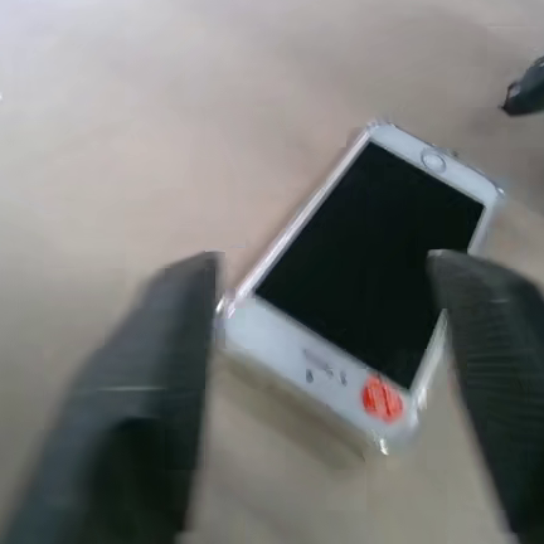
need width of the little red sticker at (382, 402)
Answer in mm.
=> approx. 10 mm
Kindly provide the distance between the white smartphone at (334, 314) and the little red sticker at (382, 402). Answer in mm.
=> approx. 26 mm
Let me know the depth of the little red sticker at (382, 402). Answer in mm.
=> approx. 123 mm
